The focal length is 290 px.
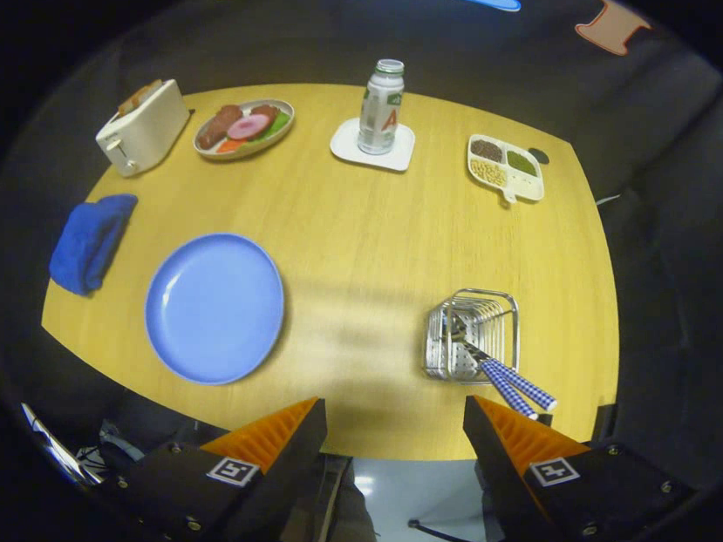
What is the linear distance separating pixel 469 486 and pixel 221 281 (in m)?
1.350

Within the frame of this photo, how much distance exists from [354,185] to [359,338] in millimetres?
259

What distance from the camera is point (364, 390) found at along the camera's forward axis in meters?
0.306

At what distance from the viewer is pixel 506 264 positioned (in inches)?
14.87

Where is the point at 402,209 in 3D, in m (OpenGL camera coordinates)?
(0.058, 0.104, -0.406)

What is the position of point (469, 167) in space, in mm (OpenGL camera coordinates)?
(176, 206, -433)

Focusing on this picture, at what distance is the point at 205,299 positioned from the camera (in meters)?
0.331

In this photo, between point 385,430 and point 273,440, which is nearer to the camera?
point 273,440

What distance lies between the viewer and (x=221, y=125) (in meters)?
0.445

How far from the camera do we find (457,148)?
1.532 ft

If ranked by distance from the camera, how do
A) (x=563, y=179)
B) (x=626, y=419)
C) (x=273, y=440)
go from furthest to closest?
(x=563, y=179)
(x=626, y=419)
(x=273, y=440)

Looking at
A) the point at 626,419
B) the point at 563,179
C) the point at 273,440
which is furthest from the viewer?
the point at 563,179

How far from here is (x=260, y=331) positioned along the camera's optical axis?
1.040 feet

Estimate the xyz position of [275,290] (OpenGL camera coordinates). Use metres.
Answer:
(-0.104, -0.025, -0.332)

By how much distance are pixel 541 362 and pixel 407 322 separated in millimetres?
205

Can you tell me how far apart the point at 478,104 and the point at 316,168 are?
16.93 inches

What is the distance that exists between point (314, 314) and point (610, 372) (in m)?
0.478

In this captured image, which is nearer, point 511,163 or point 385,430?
point 385,430

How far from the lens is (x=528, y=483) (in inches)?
1.95

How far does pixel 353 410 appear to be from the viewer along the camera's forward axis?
0.969ft

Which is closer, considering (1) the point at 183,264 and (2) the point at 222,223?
(1) the point at 183,264

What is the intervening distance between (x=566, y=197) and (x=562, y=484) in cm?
57.9

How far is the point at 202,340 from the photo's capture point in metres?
0.310
